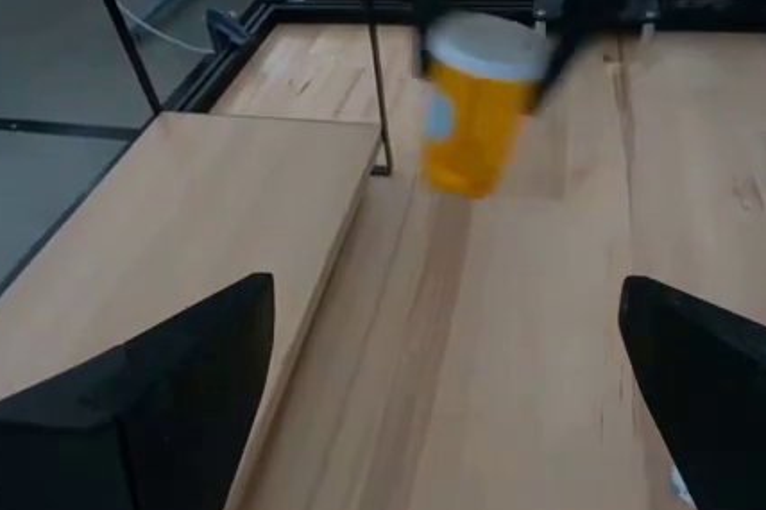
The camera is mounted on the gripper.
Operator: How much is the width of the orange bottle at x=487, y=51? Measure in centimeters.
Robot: 3.8
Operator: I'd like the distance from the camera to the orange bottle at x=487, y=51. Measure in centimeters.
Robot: 21.9
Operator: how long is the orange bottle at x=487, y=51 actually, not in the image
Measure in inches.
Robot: 3.0
